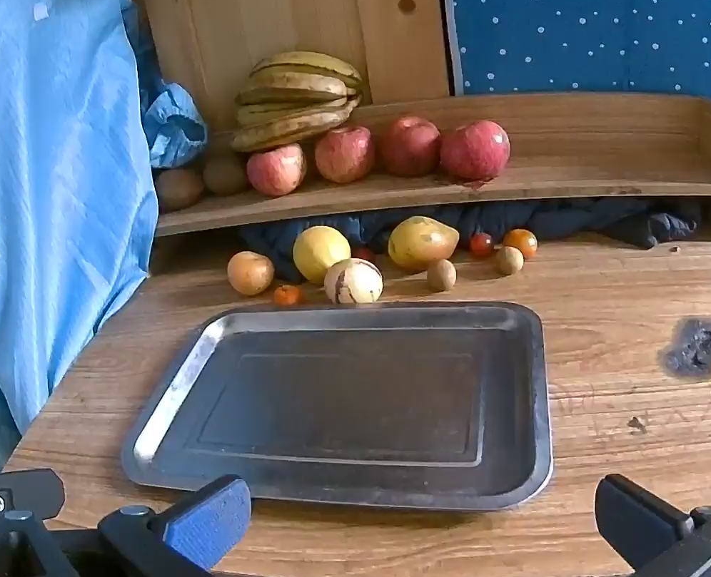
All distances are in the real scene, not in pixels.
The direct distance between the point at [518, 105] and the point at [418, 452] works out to 40.5 cm.
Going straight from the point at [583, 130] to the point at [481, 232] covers 17.8 cm.
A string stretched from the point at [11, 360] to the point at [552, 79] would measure 63.3 cm.
